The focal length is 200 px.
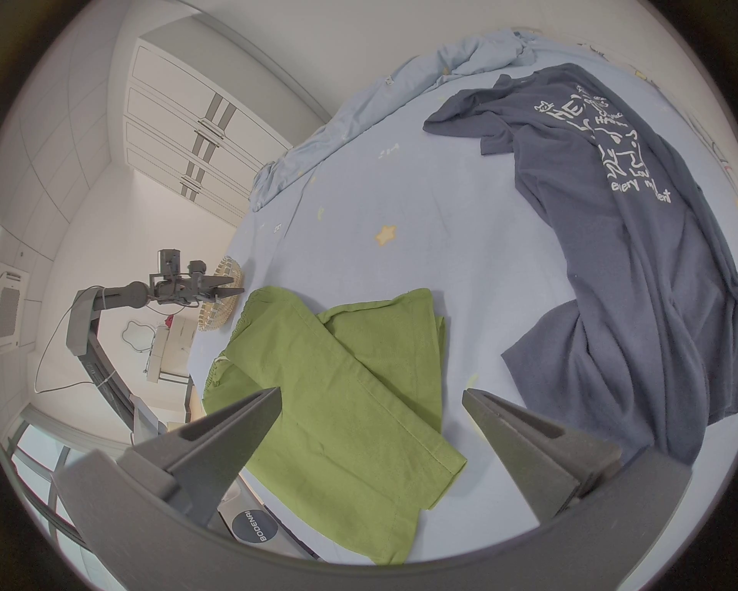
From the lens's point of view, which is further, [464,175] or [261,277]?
[261,277]

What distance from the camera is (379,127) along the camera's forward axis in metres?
0.452

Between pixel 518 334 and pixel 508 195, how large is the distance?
152mm

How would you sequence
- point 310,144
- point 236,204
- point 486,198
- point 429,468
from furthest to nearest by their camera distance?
point 236,204, point 310,144, point 486,198, point 429,468

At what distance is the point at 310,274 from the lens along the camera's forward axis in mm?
341

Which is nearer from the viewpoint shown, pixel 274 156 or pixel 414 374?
pixel 414 374

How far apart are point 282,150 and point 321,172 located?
0.932 m

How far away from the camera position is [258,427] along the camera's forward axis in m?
0.067

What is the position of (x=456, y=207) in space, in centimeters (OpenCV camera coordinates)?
(10.4, -10.5, 21.4)

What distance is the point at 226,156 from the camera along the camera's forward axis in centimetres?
112.5

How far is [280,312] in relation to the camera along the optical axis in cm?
28.9

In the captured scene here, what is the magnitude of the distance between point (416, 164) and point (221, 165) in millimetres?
1779

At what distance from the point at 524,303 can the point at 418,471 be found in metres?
0.153

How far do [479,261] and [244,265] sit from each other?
74.4cm

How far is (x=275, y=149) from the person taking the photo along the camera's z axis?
109.9 centimetres

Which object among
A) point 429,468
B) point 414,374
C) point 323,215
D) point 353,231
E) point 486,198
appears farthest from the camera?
point 323,215

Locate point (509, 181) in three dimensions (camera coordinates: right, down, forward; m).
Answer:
(0.164, -0.132, 0.182)

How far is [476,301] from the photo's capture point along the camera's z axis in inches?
6.44

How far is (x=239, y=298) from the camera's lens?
54.9 centimetres

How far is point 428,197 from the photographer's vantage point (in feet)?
0.810

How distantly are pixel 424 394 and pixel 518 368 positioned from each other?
0.254 feet

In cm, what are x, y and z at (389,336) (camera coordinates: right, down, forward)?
(2.0, 4.0, 19.3)

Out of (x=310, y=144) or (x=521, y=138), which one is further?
(x=310, y=144)
